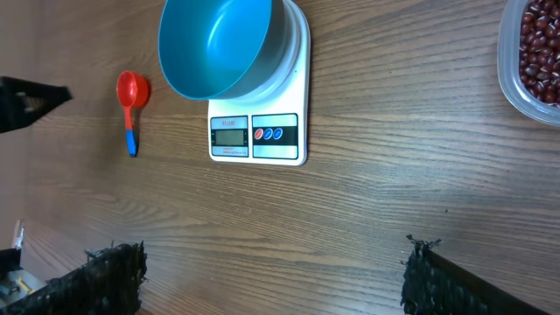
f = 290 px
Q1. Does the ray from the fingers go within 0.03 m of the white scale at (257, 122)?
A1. nope

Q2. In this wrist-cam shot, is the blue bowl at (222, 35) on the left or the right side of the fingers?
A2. left

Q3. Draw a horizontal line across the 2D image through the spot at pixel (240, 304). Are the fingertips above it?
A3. yep

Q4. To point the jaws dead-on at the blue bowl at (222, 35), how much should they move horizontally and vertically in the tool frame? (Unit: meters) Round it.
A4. left by 0.08 m; up by 0.06 m

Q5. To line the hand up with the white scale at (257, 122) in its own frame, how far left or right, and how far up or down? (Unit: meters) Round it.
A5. left by 0.03 m; down by 0.04 m

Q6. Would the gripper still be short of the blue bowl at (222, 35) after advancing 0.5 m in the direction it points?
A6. nope

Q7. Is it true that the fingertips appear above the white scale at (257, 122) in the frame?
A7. nope

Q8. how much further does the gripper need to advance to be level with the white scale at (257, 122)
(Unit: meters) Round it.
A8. 0.28 m

